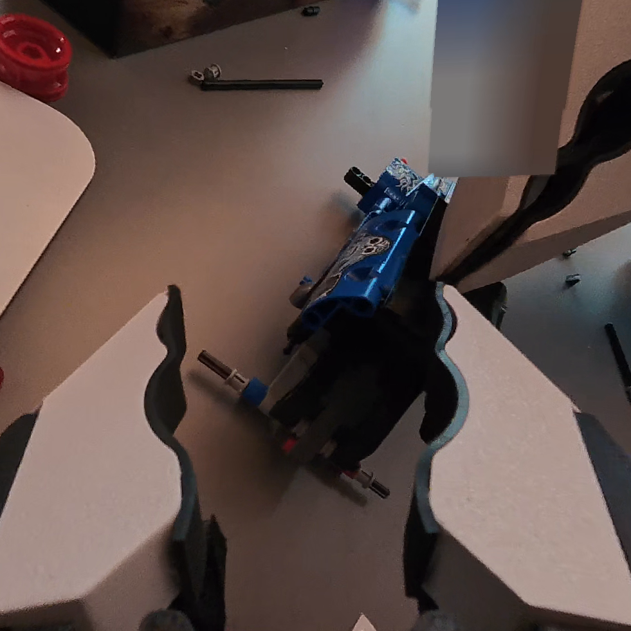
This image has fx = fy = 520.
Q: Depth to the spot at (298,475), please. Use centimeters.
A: 20.5 cm
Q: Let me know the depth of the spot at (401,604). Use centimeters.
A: 19.7 cm
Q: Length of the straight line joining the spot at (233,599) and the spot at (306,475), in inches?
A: 2.1 in
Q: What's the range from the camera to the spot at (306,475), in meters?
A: 0.207 m
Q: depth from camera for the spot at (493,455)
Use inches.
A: 3.2 in
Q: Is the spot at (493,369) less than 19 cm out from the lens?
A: yes
